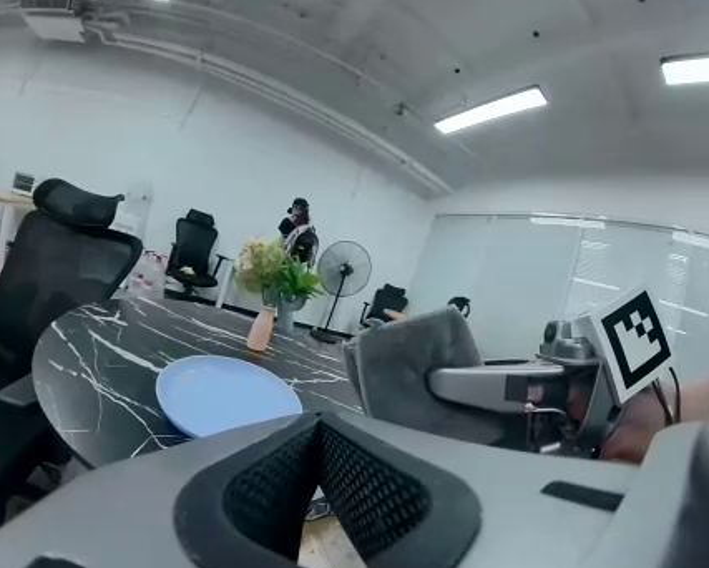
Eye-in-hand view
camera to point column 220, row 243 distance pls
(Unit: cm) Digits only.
283
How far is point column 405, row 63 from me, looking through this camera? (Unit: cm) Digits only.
268
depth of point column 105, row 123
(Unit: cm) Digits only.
182
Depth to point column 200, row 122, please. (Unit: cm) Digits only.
246
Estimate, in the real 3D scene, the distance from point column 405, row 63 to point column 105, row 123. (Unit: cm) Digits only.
387
